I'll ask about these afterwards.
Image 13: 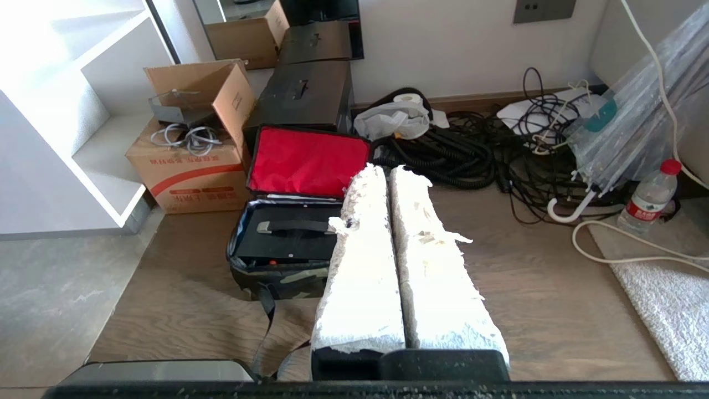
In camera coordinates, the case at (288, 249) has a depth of 77.1 cm.
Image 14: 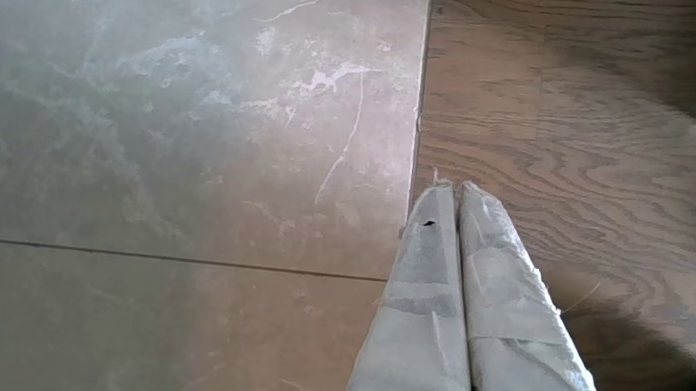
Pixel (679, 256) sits 54.0 cm from the camera.
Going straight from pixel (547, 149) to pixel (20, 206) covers 59.4 cm.
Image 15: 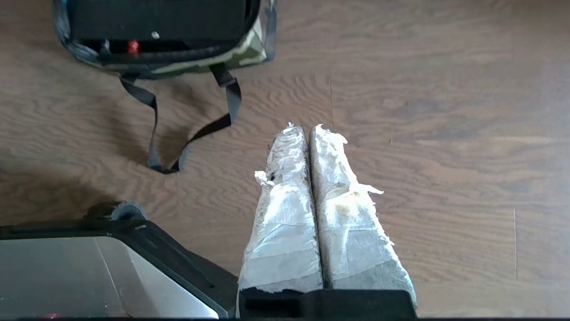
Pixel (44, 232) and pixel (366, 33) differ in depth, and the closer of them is pixel (44, 232).
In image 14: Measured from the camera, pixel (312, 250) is 58.9 cm away.
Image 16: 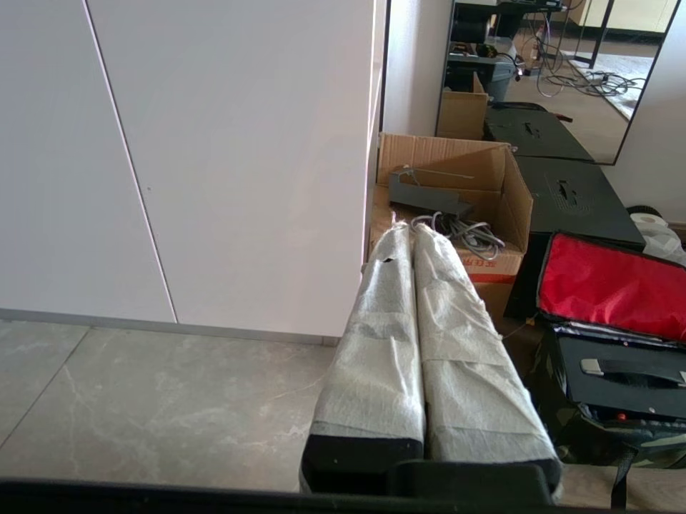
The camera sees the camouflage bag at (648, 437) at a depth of 68.0 cm.
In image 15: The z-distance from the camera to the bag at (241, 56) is 47.6 cm.
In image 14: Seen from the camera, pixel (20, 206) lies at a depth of 63.6 cm.
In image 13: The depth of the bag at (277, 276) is 73.3 cm.
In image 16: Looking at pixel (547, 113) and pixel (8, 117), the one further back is pixel (547, 113).
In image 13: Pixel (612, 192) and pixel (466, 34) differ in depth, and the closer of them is pixel (612, 192).
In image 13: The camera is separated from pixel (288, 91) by 105.8 cm.
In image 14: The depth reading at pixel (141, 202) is 61.5 cm.
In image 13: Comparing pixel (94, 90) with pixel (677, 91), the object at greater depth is pixel (94, 90).
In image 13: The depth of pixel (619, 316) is 73.9 cm.
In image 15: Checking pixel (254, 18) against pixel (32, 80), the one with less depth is pixel (254, 18).
